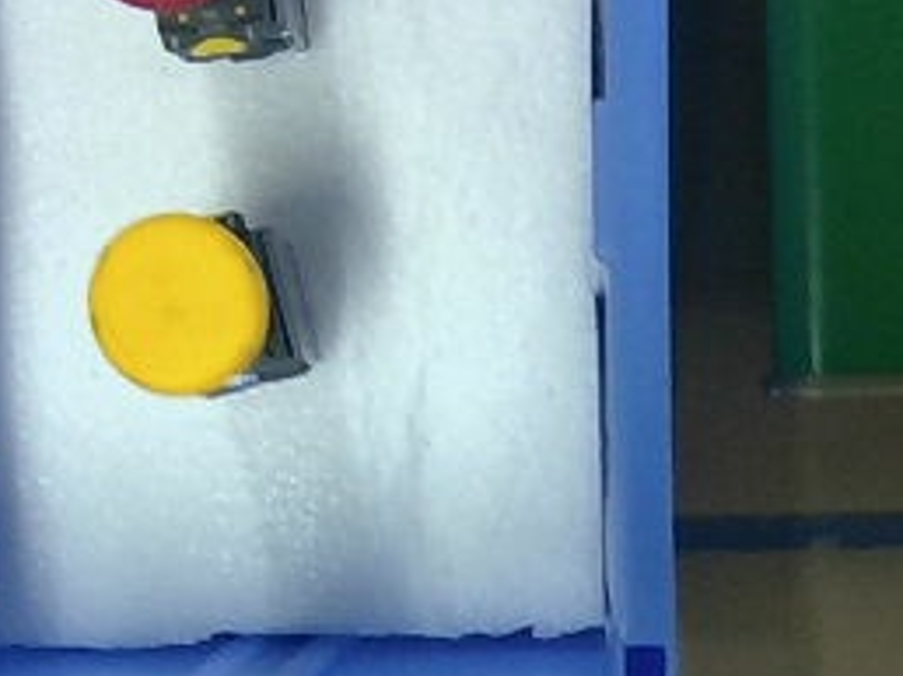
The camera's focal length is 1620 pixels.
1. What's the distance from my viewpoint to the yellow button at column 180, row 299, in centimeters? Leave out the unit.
34.8
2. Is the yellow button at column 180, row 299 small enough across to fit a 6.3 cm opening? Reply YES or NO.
YES.
